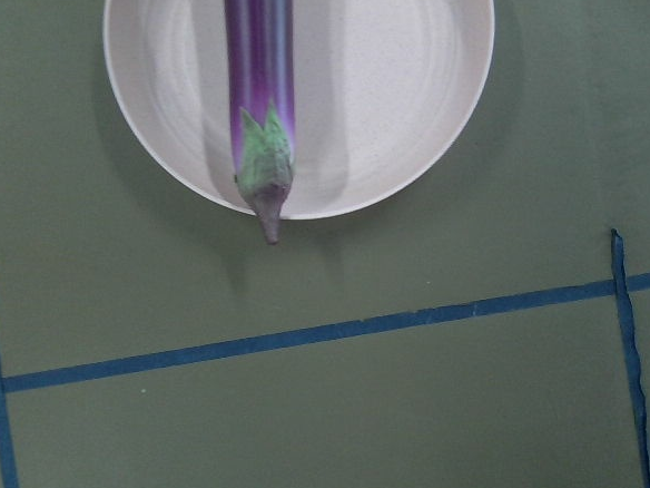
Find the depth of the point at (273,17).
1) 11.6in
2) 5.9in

1

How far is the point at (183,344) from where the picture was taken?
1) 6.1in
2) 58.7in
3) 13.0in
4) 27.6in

3

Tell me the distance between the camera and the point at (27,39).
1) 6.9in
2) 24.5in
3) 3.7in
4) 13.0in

4

